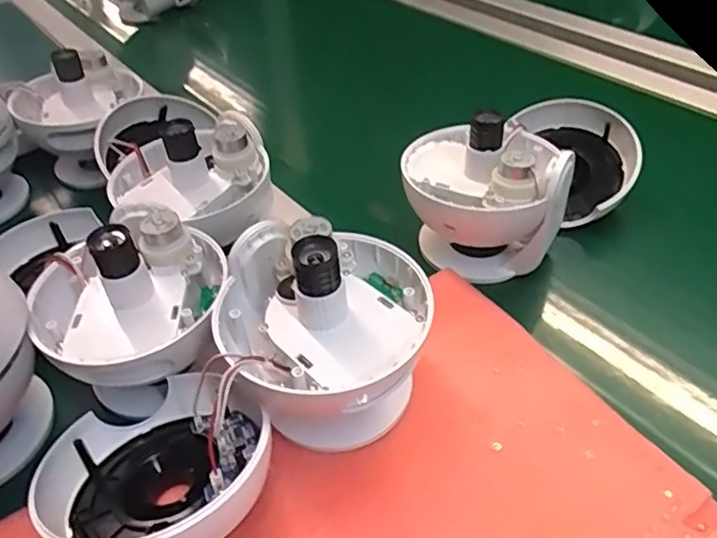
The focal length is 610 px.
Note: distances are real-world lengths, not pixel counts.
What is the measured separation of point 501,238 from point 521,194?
0.138 feet

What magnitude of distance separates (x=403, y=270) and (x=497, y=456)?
118 millimetres

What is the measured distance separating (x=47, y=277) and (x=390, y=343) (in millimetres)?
227

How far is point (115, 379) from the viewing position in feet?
1.107

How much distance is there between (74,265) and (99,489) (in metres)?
0.140

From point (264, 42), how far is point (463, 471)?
3.850 feet

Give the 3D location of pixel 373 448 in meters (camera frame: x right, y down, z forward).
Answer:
(0.009, 0.104, 0.349)

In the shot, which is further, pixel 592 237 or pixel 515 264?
pixel 592 237

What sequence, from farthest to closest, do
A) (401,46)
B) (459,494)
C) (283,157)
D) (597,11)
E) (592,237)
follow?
(283,157)
(401,46)
(597,11)
(592,237)
(459,494)

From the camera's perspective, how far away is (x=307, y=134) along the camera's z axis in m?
1.477

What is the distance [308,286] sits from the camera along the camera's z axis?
307mm

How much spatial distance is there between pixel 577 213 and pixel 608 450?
0.220 m

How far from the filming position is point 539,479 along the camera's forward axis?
1.079 ft

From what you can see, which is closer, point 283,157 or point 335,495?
point 335,495

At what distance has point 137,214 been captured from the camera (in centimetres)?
38.6

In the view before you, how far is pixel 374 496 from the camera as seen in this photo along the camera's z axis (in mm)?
334

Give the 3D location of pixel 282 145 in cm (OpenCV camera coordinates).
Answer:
(-18.8, -30.5, 149.9)

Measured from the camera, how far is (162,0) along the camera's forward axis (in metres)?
0.842

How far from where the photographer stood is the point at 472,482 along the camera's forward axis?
33.3 cm

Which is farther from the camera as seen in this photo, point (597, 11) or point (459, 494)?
point (597, 11)

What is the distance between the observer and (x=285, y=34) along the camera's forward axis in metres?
1.313

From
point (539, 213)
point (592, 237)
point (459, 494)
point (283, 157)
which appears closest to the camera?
point (459, 494)

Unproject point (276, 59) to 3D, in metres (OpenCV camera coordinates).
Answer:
(-0.184, -0.467, 1.354)
